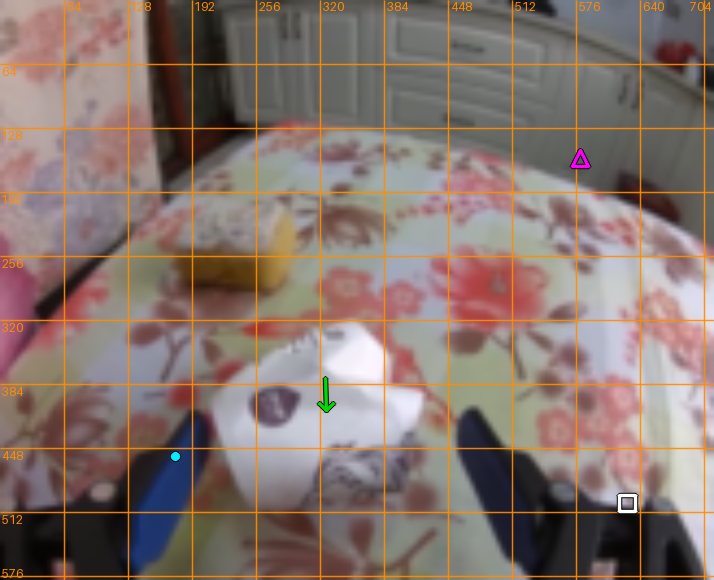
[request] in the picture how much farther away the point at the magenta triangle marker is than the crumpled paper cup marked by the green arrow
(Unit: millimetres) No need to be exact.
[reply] 1165
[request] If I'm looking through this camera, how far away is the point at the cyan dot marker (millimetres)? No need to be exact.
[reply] 81
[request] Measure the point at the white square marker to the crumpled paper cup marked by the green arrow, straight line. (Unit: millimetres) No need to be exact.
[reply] 149
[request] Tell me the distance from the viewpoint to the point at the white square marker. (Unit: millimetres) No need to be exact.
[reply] 117
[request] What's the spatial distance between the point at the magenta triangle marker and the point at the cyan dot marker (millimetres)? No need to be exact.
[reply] 1646
